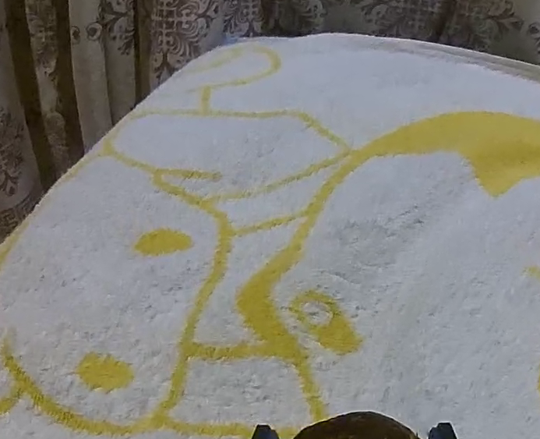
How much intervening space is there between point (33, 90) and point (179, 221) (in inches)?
20.56

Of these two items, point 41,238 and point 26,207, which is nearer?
point 41,238

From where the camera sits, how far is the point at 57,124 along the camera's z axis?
58.9cm

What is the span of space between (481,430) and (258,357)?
0.273 feet

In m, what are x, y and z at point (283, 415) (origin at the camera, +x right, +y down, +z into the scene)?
(0.003, 0.063, 0.148)

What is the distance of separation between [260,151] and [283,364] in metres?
0.145

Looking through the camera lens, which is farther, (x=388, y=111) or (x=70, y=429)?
(x=388, y=111)

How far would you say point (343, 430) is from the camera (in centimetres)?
11.1

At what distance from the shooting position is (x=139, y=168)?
0.870ft

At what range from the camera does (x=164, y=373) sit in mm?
160

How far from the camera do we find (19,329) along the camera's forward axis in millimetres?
173

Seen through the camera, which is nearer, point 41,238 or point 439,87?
point 41,238

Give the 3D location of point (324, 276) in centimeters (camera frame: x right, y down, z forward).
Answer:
(2.2, 2.3, 19.7)

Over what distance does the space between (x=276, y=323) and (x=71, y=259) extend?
10.1cm

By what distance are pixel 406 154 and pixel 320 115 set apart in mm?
68

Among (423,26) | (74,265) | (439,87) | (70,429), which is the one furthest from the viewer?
(423,26)

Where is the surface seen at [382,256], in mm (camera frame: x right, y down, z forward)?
(49, 16, 207)

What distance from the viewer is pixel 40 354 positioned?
164 mm

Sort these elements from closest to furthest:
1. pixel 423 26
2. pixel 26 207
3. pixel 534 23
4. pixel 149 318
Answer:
pixel 149 318 → pixel 534 23 → pixel 423 26 → pixel 26 207

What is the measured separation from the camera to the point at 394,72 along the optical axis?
375 mm

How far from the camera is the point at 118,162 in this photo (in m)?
0.269

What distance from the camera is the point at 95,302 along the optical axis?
18.7cm

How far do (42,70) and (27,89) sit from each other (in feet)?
0.266
